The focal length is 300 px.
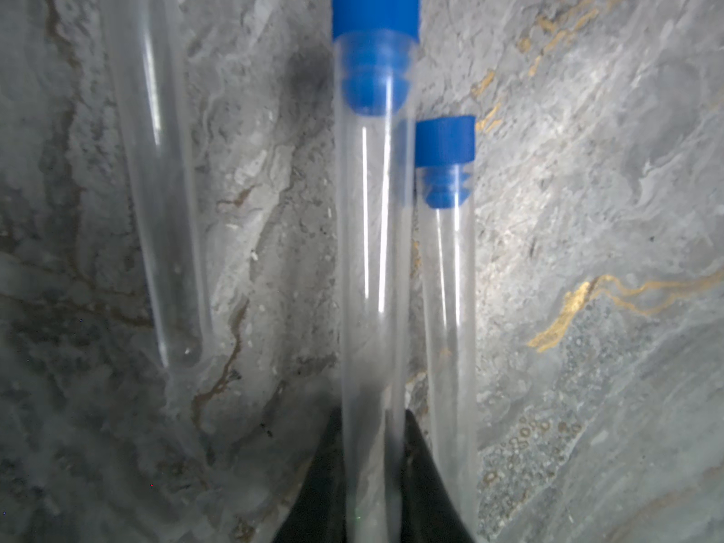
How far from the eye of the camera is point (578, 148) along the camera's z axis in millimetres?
83

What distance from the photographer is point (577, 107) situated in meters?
0.08

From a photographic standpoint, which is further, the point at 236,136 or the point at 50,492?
the point at 50,492

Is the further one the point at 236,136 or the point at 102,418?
the point at 102,418

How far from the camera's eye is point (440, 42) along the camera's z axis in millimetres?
76

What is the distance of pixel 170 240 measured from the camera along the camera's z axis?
3.52 inches

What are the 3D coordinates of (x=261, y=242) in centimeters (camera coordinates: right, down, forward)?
(-2.9, -0.8, 9.1)

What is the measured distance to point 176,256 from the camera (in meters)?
0.09

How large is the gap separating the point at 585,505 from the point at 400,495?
0.10 m

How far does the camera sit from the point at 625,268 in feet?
0.30

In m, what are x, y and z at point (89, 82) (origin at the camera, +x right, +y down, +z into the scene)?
(-0.070, -0.046, 0.080)

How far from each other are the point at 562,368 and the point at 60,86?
0.17 metres

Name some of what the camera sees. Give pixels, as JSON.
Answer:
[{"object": "clear test tube", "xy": [373, 281]}]

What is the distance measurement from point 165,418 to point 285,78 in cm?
10.7

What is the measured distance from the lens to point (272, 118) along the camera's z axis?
8.2cm

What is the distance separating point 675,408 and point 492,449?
6.8cm

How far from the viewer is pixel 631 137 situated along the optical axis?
0.268ft
